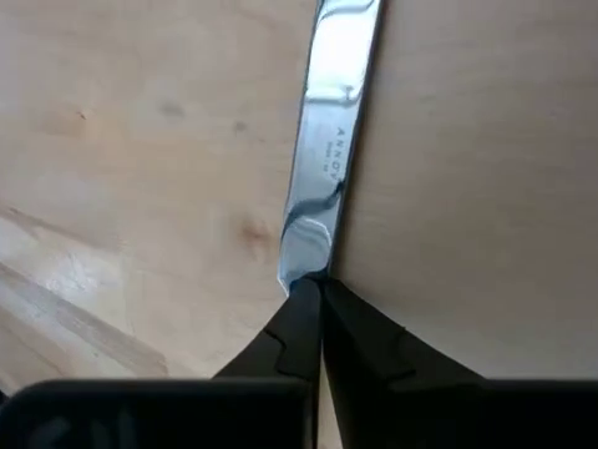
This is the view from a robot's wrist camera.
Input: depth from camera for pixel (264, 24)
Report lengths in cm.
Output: Around 9.2 centimetres.
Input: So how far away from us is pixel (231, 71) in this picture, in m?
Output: The depth is 0.100 metres.
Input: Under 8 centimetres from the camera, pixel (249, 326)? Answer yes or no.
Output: no
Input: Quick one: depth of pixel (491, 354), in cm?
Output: Approximately 8.4 centimetres.
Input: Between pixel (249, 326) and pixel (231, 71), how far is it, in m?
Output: Roughly 0.073 metres in a straight line.
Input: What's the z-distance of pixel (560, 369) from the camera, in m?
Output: That's 0.075 metres.
